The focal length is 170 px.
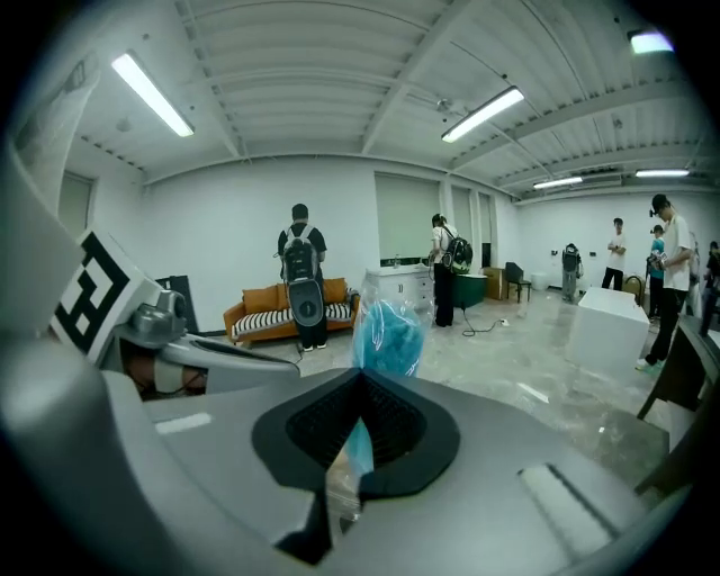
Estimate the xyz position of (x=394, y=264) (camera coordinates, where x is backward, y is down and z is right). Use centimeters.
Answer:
(-301.2, -38.6, 57.3)

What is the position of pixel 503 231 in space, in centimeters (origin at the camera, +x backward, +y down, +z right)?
(-349.6, -140.5, 358.0)

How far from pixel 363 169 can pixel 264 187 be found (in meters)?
1.577

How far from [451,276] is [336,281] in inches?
61.02

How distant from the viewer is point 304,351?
6.022 feet

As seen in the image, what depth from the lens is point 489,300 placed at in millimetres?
2990

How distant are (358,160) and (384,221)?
3.655 ft

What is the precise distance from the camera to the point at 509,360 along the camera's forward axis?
1.248 metres

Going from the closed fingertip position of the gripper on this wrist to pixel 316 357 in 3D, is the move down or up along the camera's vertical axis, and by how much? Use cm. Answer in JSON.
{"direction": "down", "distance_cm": 70.4}

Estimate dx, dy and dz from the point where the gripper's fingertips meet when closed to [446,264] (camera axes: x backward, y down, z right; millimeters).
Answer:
(-1814, -312, 1012)

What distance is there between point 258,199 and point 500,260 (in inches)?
205.63

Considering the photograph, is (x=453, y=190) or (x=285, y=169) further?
(x=453, y=190)

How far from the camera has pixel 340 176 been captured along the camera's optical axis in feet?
7.859

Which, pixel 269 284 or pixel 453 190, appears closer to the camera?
pixel 269 284

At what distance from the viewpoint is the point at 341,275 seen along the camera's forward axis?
2.642 metres

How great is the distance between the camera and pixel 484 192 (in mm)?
3320

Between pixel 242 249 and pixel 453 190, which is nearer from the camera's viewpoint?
pixel 242 249

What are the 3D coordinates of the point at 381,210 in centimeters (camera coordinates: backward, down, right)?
(-277.7, -129.8, 33.6)

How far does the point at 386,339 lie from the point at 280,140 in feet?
9.899

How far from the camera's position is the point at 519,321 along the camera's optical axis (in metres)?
1.956

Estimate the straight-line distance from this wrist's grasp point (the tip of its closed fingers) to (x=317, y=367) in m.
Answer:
1.655

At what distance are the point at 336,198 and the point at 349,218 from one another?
14.53 inches

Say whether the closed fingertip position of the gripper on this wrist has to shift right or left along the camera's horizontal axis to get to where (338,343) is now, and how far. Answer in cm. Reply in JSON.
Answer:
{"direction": "left", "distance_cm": 28.6}

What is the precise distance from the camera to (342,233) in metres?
2.547

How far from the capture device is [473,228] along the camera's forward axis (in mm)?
3441
